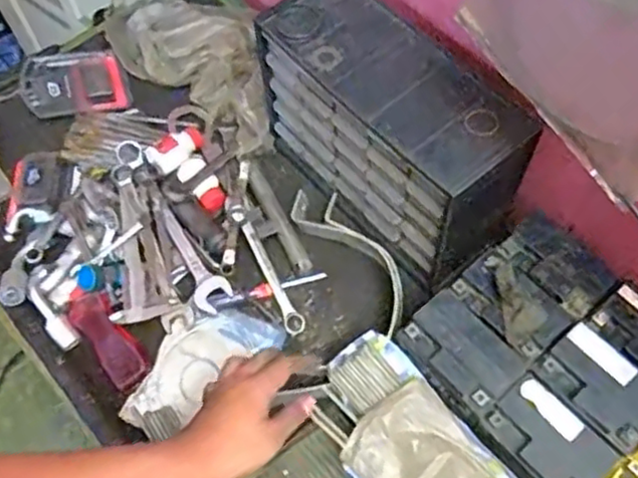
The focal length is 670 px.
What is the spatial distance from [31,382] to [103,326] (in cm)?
88.4

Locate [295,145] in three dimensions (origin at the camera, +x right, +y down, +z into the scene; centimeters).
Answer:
(-2.8, -11.5, 82.5)

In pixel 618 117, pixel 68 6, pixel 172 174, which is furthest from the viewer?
pixel 68 6

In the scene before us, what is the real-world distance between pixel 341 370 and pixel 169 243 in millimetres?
267

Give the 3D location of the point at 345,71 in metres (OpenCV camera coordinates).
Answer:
(0.026, -0.169, 0.679)

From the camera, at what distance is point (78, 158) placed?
86.5 cm

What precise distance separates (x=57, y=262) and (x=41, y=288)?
3.5cm

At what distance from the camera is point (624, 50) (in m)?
0.426

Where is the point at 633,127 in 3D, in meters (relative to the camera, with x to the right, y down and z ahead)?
(0.206, -0.073, 0.440)

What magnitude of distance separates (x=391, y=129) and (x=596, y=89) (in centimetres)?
21.6

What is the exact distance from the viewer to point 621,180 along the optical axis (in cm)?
47.0

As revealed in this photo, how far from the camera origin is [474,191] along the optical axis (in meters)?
0.629

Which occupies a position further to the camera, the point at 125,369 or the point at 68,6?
the point at 68,6

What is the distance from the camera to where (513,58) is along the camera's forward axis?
20.19 inches

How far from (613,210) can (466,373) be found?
0.231 metres

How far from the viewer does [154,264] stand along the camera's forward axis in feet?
2.536

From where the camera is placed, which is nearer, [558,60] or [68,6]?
[558,60]

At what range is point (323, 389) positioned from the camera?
2.264ft

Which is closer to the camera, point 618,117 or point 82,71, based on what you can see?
point 618,117

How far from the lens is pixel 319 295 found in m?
0.779

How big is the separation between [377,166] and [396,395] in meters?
0.231

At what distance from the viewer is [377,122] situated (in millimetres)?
643

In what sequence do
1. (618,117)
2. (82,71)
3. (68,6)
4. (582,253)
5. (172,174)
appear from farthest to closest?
1. (68,6)
2. (82,71)
3. (172,174)
4. (582,253)
5. (618,117)
